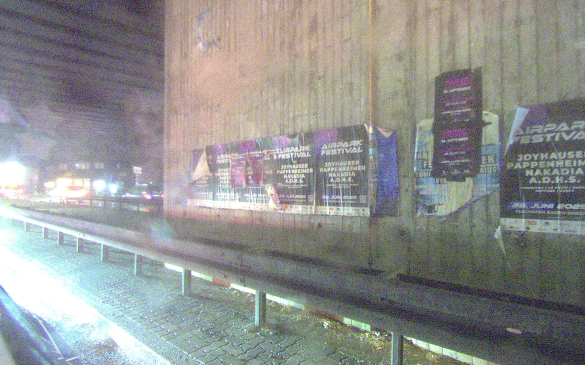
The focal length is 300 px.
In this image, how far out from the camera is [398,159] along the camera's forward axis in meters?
2.67

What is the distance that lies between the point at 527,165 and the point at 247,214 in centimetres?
273

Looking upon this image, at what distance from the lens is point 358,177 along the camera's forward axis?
2.81 m

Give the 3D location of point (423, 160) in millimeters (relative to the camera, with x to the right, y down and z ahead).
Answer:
(1109, -164, 2484)

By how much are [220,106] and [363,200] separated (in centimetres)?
241

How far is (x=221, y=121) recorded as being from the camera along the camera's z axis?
4.11 m

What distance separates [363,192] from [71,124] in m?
19.3

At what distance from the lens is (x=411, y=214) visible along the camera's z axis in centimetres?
255

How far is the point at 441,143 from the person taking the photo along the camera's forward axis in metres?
2.39

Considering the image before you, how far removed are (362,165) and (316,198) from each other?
58 cm

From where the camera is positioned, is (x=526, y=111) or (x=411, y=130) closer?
(x=526, y=111)

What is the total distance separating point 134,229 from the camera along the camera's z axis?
31.9 feet

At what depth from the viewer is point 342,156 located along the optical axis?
9.58 ft

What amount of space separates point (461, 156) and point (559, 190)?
0.60 meters

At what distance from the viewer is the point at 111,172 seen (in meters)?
56.2

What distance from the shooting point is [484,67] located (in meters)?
2.19

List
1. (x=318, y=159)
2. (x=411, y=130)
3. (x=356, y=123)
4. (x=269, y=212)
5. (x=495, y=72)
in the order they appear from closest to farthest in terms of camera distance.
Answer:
(x=495, y=72) → (x=411, y=130) → (x=356, y=123) → (x=318, y=159) → (x=269, y=212)

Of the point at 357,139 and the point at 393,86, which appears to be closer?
the point at 393,86

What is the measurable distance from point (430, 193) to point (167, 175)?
158 inches

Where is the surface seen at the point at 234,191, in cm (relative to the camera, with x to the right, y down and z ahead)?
(-68, 12, 385)

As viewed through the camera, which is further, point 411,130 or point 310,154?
point 310,154

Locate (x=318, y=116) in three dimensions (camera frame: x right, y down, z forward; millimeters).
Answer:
(314, -647, 3122)

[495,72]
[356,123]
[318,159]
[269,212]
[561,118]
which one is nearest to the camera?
[561,118]
